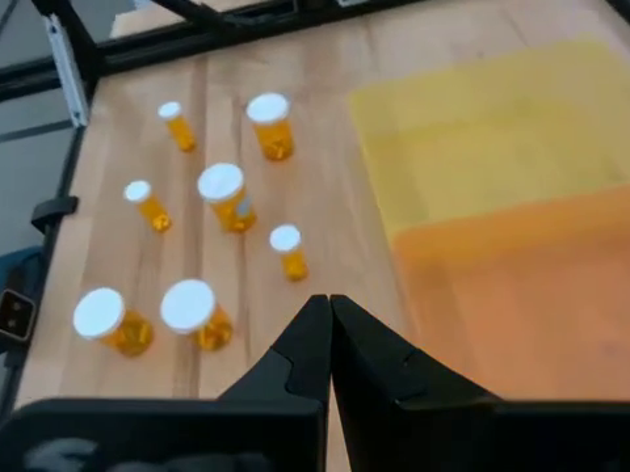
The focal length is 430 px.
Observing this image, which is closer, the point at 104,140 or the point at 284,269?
the point at 284,269

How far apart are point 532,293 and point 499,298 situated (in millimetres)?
27

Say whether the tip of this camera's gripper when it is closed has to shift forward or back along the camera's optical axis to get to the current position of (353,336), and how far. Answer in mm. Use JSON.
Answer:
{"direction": "back", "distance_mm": 28}

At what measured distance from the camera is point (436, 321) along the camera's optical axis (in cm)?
37.3

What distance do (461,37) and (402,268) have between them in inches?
14.00

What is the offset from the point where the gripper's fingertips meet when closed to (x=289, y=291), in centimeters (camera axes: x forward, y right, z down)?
(29.8, -2.8, 3.4)

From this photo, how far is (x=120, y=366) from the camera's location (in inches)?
15.27

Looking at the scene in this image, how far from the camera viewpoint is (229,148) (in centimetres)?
52.4

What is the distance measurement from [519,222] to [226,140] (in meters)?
0.346

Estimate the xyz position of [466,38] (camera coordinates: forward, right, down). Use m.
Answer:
(0.570, 0.197, -0.259)

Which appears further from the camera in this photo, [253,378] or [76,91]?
[76,91]

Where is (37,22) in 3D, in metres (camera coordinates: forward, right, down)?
(2.558, -1.763, -1.354)

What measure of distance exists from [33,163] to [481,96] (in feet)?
6.567

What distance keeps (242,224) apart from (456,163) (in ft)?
0.774

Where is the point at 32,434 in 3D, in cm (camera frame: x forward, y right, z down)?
(3.4, -2.4, 1.7)

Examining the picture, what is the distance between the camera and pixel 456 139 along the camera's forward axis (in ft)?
1.571

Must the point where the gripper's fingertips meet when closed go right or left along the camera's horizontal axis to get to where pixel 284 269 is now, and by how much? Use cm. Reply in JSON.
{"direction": "left", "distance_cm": 3.3}

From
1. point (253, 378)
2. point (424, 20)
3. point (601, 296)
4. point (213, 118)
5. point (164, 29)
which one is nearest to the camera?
point (253, 378)

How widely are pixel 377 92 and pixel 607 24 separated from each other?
323mm

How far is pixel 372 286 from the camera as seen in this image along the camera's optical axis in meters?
0.399

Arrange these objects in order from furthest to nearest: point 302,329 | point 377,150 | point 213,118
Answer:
point 213,118 → point 377,150 → point 302,329

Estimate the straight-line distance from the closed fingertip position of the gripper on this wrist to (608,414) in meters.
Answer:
0.076

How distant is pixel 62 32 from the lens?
571 millimetres

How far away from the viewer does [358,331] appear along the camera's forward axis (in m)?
0.084

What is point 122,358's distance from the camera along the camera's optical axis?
0.392 meters

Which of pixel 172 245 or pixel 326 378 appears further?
pixel 172 245

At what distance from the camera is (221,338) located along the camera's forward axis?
37.9cm
